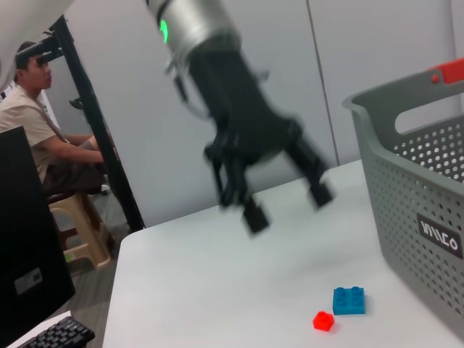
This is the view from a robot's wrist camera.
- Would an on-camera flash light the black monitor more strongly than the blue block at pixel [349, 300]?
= no
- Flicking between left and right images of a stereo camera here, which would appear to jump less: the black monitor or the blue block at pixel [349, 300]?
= the black monitor
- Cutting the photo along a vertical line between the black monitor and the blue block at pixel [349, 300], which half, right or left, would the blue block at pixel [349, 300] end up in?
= right
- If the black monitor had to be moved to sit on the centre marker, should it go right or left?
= right
